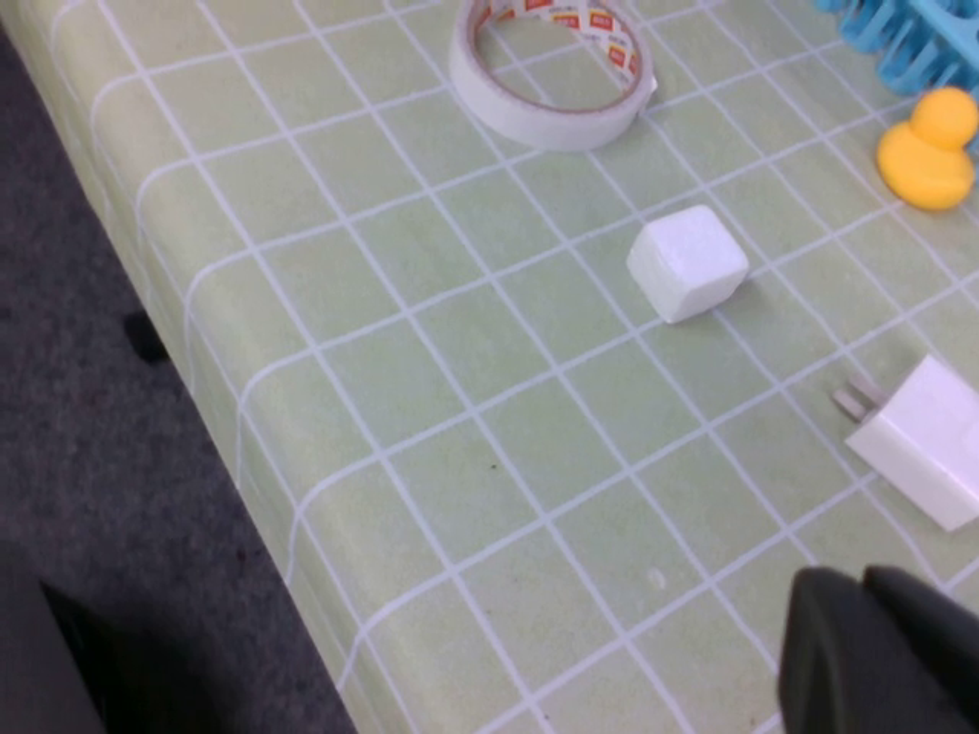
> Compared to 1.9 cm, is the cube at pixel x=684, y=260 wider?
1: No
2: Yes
2
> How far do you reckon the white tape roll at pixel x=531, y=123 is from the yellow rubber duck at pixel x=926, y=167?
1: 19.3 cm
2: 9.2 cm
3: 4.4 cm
1
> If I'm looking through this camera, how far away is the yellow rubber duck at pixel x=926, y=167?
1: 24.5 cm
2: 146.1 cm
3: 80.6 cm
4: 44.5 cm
4
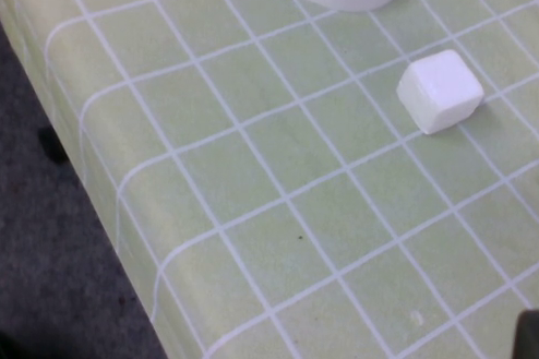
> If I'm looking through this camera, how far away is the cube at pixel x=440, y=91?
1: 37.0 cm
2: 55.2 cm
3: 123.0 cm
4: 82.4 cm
1
